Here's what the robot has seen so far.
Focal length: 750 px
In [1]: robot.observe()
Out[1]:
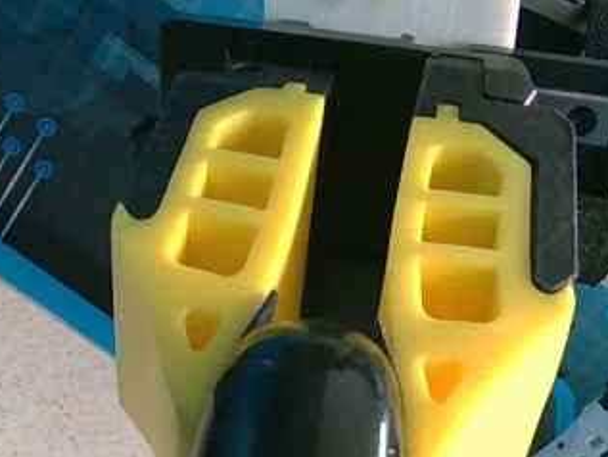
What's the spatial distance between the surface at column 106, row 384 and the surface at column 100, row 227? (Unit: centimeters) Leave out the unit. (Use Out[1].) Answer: 16.5
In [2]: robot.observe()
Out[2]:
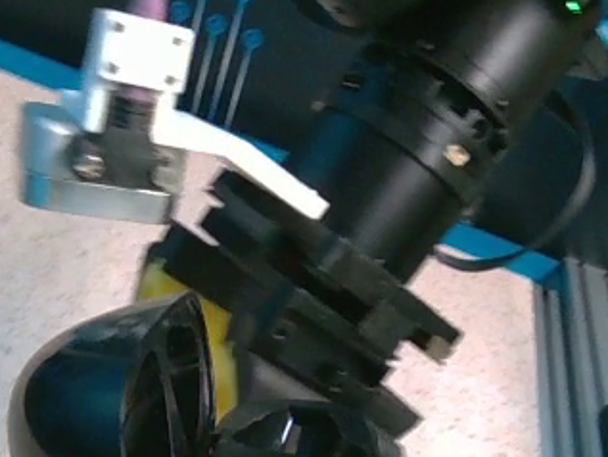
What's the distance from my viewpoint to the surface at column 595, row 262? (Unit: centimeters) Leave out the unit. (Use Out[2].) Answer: 75.5
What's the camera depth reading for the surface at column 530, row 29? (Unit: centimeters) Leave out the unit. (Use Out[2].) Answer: 22.1
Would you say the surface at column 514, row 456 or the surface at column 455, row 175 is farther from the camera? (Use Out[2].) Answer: surface at column 514, row 456
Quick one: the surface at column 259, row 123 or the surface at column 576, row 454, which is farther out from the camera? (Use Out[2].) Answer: surface at column 259, row 123
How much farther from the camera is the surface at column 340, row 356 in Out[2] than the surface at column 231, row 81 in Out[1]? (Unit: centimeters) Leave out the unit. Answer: 7.3
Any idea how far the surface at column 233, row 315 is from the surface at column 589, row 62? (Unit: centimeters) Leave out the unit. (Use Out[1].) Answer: 9.8
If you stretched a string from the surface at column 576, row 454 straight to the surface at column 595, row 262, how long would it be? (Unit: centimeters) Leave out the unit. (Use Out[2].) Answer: 26.9
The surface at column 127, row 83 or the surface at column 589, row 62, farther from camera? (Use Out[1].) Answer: surface at column 127, row 83
